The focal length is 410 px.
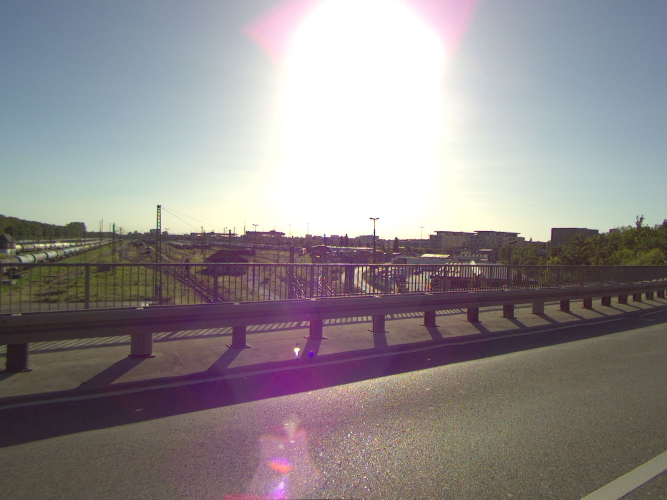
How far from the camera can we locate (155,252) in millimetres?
57241

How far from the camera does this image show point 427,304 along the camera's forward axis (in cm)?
779

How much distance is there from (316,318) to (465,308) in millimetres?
3866

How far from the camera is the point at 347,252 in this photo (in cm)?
2765

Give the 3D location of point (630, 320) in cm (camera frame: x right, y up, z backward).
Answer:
(733, -166, -1029)

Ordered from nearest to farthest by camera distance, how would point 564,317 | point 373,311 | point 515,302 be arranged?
point 373,311 < point 564,317 < point 515,302

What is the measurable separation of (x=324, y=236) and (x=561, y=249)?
4670cm

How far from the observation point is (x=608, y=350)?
6.70 meters

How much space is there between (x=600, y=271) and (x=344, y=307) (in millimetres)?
18363

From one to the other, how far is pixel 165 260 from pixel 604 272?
2061cm

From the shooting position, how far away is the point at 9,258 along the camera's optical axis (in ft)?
22.2

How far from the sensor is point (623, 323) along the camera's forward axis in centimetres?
973

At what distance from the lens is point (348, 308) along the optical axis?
6.77 m

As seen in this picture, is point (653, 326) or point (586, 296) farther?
point (586, 296)

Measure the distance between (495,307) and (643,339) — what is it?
3.26m

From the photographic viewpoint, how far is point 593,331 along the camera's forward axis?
8525 mm

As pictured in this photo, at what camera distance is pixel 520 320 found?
30.4ft

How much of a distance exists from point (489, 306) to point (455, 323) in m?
2.91

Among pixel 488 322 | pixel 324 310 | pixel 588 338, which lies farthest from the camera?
pixel 488 322

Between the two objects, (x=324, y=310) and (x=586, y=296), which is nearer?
(x=324, y=310)

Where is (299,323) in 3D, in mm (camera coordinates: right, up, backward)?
(-638, -1304, -7559)

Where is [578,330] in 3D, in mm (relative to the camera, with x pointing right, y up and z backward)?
(5109, -1613, -8675)

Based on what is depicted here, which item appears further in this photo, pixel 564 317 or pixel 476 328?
pixel 564 317
